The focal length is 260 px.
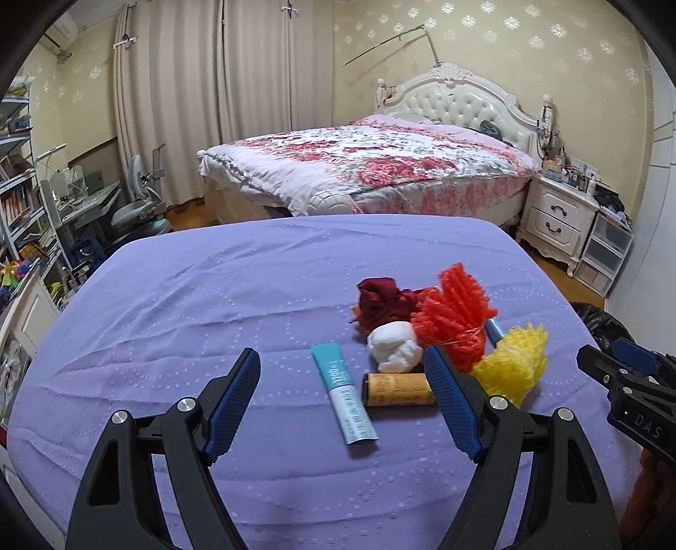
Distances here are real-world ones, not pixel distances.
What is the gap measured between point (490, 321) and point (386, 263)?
14.4 cm

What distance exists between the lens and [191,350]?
0.210 m

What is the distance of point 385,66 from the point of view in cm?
214.0

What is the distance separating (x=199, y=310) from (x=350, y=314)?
0.164 metres

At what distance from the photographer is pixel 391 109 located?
2.319 metres

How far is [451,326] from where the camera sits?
0.165 meters

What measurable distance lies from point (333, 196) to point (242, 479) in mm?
471

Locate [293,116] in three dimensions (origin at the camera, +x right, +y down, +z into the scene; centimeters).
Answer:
(-55.5, -191.1, 248.3)

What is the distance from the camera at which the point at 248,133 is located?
229.2 centimetres

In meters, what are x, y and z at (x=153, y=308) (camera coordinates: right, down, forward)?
(-0.228, 0.029, 0.253)

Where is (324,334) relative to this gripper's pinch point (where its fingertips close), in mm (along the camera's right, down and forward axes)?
(-15, 10, 99)

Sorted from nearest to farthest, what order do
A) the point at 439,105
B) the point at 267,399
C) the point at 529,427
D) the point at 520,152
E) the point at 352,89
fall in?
the point at 529,427, the point at 267,399, the point at 520,152, the point at 439,105, the point at 352,89

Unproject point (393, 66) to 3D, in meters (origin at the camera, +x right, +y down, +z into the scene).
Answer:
(0.580, -2.410, 2.068)

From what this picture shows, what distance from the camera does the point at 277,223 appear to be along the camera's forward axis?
1.353 ft

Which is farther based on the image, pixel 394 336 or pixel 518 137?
pixel 518 137

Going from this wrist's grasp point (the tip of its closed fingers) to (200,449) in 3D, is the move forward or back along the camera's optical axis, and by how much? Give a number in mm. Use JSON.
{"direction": "back", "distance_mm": 76}

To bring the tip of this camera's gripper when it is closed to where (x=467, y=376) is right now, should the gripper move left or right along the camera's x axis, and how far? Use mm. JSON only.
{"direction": "right", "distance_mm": 49}

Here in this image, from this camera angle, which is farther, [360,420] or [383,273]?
[383,273]

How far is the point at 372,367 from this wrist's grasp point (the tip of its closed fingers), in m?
0.080

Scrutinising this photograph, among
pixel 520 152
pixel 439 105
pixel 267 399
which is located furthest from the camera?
pixel 439 105

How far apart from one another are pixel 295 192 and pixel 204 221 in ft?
6.223

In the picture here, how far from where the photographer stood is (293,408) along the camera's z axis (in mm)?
172

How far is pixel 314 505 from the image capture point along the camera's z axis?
0.116 metres

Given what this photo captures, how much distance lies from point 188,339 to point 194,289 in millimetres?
82

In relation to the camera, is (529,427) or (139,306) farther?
(139,306)

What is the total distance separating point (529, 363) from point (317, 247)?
283 mm

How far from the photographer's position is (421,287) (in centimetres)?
27.7
